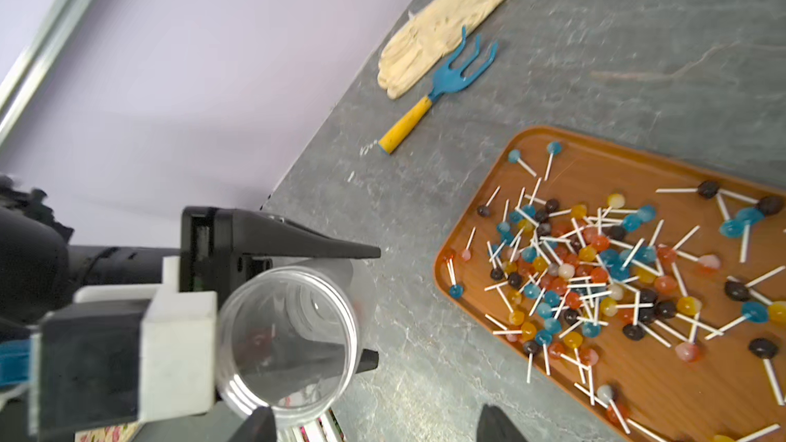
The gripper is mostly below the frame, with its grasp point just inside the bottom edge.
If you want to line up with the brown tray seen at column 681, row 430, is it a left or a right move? right
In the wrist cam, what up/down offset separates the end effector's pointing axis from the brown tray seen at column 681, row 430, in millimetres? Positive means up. -163
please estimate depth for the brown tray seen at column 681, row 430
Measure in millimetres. 272
